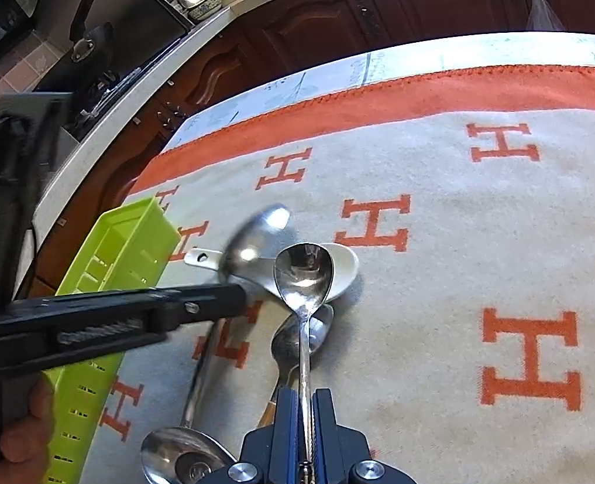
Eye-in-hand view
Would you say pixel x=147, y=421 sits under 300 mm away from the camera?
Yes.
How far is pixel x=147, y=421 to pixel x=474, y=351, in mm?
About 206 mm.
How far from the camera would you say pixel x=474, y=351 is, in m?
About 0.139 m.
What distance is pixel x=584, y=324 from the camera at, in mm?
About 118 mm.
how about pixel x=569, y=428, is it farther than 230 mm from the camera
No.
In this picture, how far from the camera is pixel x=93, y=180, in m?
About 0.527 m.
